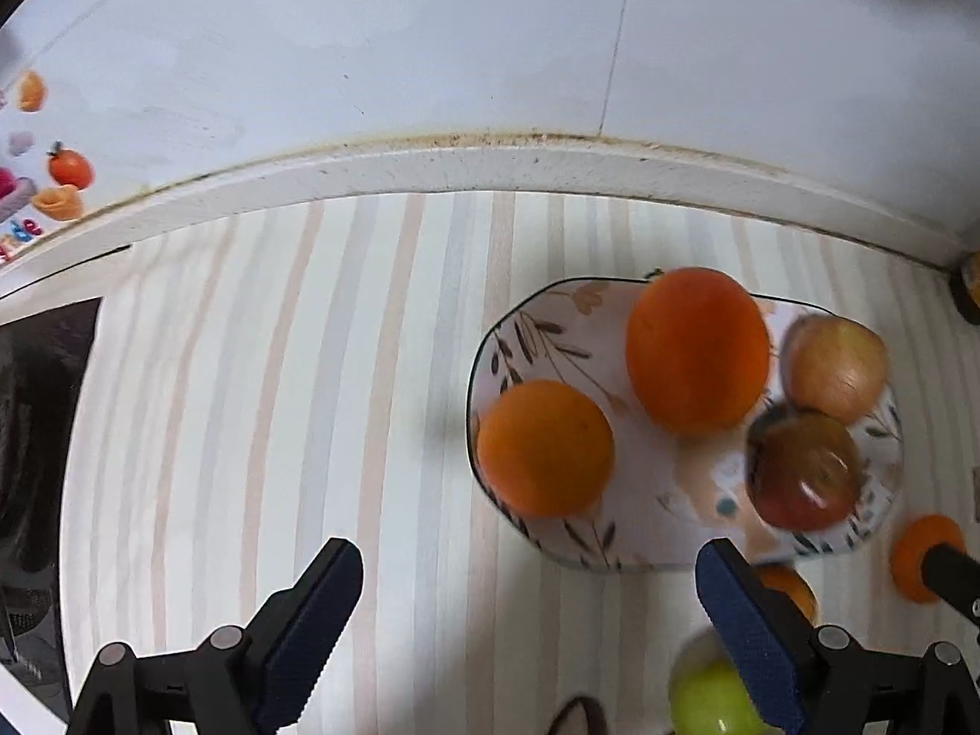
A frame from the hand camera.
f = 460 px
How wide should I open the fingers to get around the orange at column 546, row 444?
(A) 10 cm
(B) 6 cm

(B)

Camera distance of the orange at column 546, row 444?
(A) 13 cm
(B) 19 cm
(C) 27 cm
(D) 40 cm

(B)

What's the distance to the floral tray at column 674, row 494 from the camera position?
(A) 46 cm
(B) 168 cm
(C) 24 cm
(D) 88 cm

(C)

